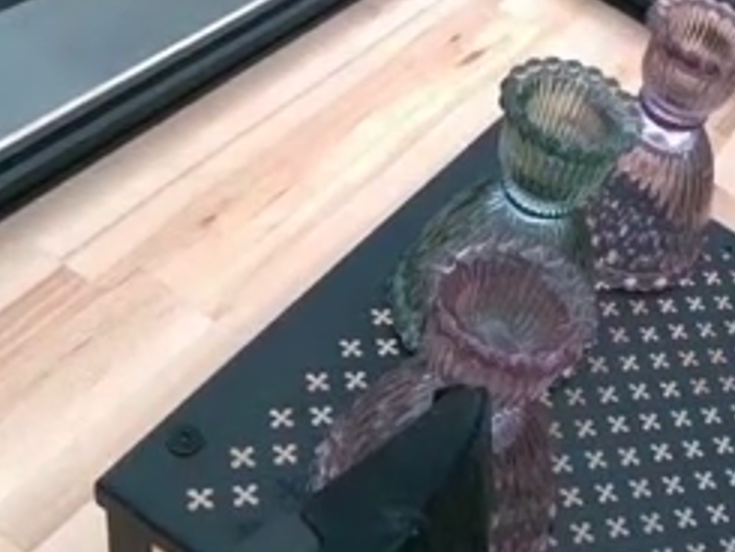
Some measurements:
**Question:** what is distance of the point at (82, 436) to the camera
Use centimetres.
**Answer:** 42.7 centimetres.

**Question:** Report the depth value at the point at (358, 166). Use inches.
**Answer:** 21.6 inches.

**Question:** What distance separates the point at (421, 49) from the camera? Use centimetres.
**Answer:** 62.7 centimetres.

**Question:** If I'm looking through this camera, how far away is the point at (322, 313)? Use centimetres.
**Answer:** 31.1 centimetres.

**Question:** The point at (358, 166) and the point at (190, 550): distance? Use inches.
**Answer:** 12.6 inches.

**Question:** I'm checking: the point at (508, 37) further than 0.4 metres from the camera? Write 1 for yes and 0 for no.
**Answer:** 1

